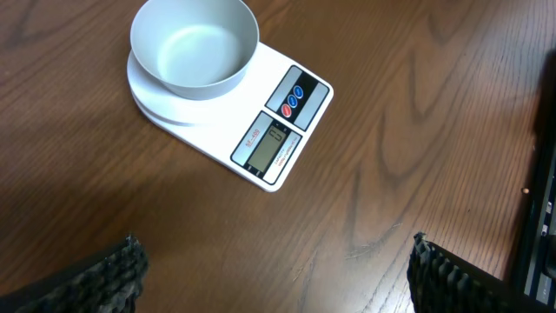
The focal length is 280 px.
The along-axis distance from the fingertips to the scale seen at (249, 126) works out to 22.4 centimeters.
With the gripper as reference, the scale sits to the left.
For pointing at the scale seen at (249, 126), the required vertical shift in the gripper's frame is down.
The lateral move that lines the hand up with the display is 0.9 centimeters to the left.
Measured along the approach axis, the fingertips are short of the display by 21.7 centimeters.
